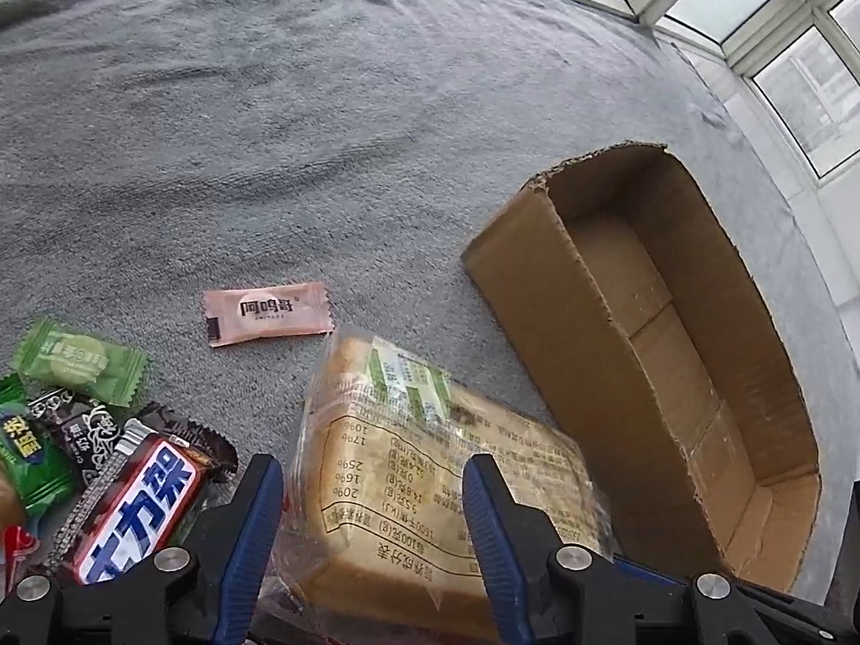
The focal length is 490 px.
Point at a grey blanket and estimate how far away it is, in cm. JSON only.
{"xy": [148, 135], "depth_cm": 19.4}
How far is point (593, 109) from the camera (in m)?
0.362
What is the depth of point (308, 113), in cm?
23.3
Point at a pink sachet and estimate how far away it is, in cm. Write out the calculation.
Location: (288, 310)
Endpoints: (206, 319), (328, 303)
Apparent span = √((328 - 206)² + (319 - 303)²) = 123 px
Real span ≈ 4.9 cm
Depth = focal length × real span / apparent span = 490 × 4.9 / 123 = 19.5 cm
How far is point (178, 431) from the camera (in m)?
0.154
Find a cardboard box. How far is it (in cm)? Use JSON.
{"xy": [617, 285], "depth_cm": 26.9}
